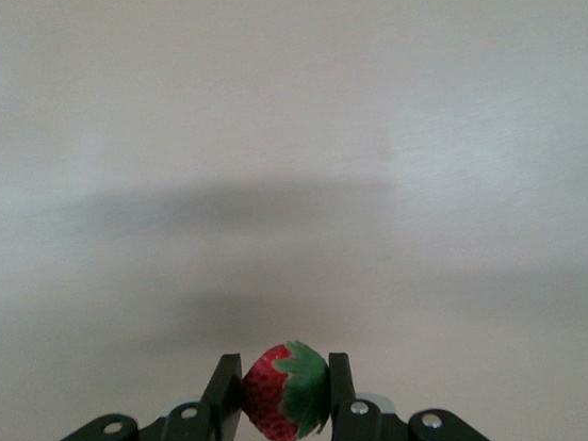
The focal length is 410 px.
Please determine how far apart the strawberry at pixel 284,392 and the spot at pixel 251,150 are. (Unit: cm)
Just about 17.7 centimeters.
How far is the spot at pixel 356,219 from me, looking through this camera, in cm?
About 27.3 centimeters.
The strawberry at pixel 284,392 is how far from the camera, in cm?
The strawberry at pixel 284,392 sits about 13.7 centimeters away.
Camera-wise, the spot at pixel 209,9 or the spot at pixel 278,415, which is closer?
I'd say the spot at pixel 278,415.
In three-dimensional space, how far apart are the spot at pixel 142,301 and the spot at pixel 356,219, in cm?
approx 16.2 centimeters
